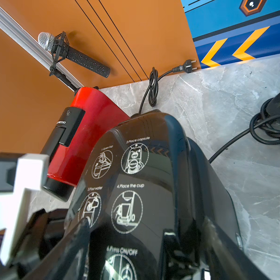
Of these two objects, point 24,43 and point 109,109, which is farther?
point 24,43

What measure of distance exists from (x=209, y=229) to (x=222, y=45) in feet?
1.518

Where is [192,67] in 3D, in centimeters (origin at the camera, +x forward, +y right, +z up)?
(48.4, 16.6, 21.5)

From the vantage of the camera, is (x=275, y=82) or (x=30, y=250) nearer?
(x=30, y=250)

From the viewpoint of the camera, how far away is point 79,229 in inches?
3.36

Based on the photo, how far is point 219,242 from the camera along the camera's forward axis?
0.232 ft

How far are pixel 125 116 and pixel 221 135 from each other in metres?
0.225

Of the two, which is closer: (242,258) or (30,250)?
(242,258)

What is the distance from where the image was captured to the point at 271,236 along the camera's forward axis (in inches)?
8.86

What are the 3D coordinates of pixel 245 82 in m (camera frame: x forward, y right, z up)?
(0.358, 0.251, 0.127)

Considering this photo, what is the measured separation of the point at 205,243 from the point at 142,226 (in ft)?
0.111

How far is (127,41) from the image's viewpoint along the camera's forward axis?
1.628 ft

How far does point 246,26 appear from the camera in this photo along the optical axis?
0.348 meters

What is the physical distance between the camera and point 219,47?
40.9cm

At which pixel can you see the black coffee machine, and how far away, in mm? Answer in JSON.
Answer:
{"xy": [145, 175], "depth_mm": 110}

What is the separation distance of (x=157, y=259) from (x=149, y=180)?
0.134 feet

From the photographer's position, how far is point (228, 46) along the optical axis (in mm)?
399

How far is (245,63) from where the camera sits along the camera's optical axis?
38.3 cm
